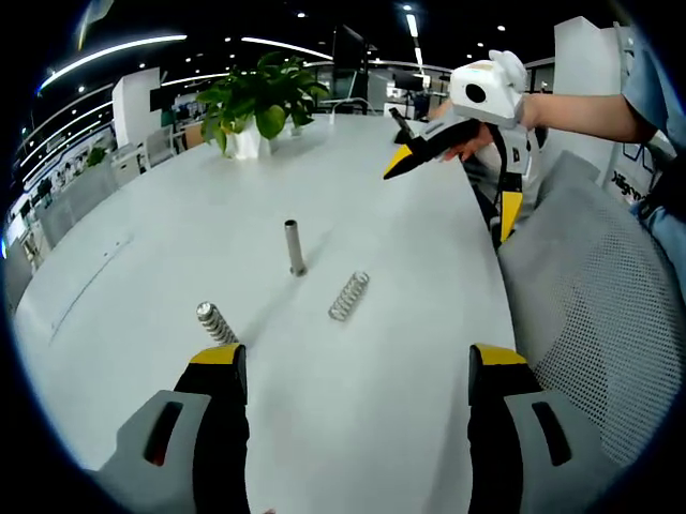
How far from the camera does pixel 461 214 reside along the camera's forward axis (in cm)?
33.1

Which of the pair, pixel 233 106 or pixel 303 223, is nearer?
pixel 303 223

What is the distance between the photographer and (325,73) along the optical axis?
4446mm

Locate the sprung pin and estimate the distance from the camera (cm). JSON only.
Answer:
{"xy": [214, 318], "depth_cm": 12.1}

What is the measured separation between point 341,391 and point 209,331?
0.098m

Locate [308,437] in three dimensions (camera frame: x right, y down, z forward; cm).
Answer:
(-2.9, 11.9, 10.5)

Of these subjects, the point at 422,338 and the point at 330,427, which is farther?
the point at 422,338

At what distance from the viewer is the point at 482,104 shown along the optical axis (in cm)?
16.6

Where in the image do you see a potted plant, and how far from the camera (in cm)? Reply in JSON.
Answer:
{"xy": [257, 107], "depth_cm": 42.8}

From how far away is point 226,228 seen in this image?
11.15 inches

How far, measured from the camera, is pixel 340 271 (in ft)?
0.746

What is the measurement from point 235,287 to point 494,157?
34.73 inches

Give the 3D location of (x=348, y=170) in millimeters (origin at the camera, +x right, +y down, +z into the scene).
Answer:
(-9, -168, 462)

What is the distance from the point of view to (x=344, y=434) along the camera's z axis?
0.109m

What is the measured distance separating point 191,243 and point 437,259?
1.046ft

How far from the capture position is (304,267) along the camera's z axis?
23.0 centimetres

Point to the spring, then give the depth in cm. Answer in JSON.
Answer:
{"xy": [349, 295], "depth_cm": 19.6}

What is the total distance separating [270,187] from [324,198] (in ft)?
0.377

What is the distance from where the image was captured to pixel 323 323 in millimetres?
178

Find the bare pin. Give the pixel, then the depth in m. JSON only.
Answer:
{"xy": [293, 246], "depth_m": 0.201}

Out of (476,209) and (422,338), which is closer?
(422,338)
